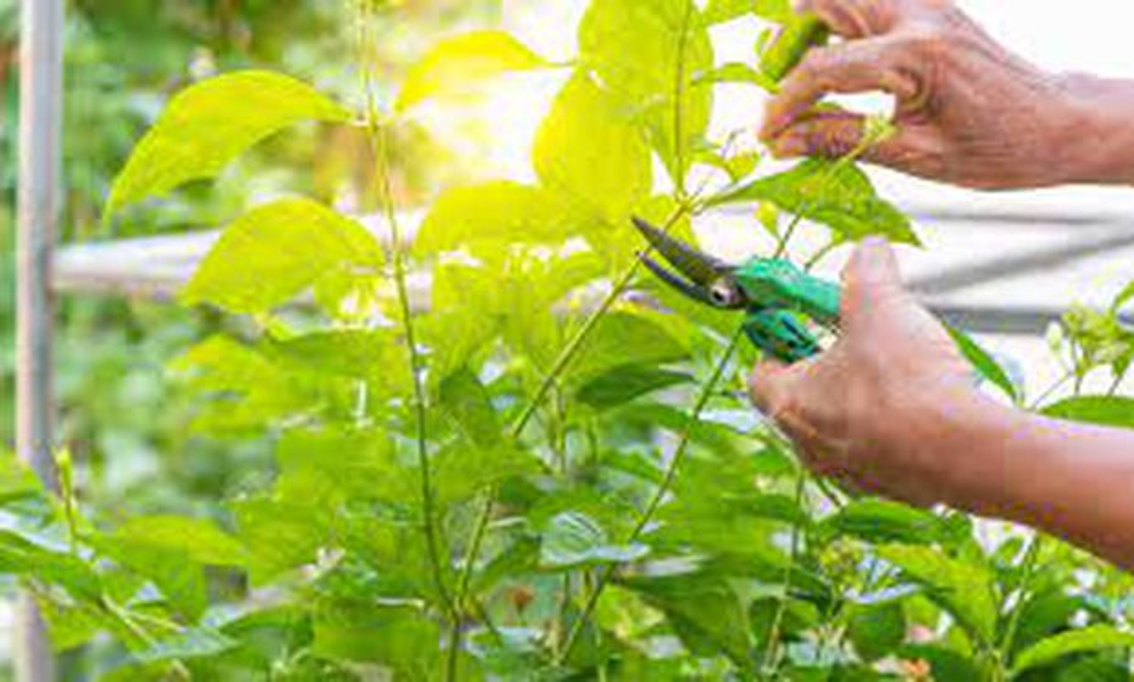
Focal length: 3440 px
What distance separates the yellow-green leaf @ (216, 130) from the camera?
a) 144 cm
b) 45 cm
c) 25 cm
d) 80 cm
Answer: a
